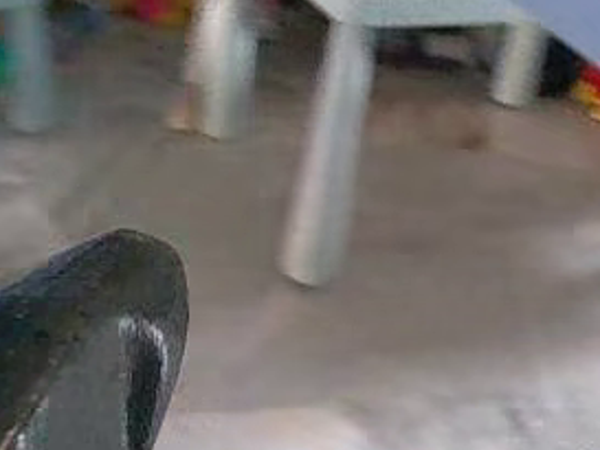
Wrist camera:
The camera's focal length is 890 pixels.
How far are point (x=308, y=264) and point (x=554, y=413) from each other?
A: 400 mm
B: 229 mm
A
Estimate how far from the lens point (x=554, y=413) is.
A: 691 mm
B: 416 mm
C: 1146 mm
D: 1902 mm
C
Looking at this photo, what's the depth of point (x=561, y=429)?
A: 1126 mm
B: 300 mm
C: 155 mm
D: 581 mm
A
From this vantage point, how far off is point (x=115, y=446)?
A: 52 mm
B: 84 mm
B
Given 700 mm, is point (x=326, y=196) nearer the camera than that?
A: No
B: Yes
A
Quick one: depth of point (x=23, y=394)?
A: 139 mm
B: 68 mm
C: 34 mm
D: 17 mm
B
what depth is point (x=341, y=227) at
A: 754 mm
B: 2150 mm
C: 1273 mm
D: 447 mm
C
